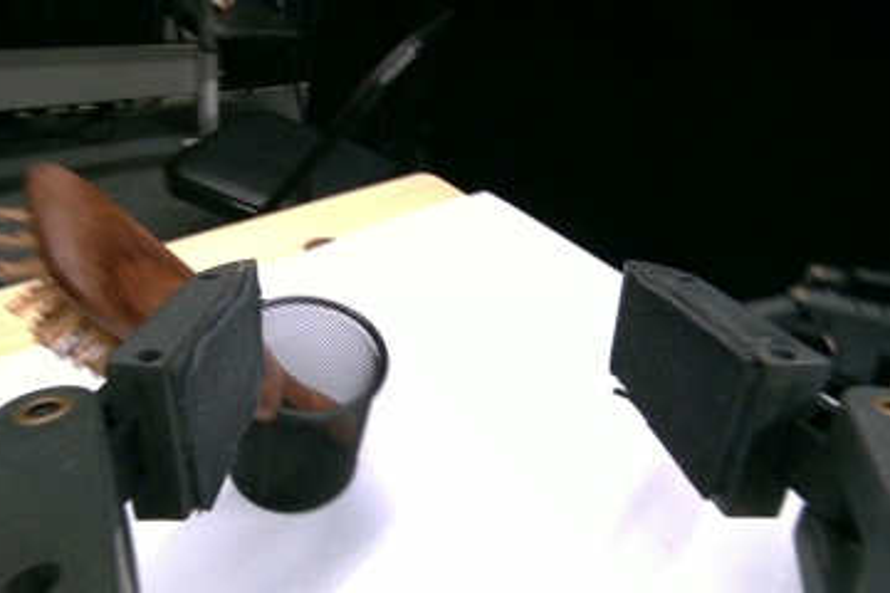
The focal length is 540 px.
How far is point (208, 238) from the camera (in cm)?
54.1
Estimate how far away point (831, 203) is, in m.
0.816
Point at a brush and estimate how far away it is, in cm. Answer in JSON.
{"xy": [102, 275], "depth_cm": 16.3}
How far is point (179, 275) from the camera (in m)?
0.200
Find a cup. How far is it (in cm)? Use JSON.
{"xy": [295, 463], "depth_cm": 28.6}
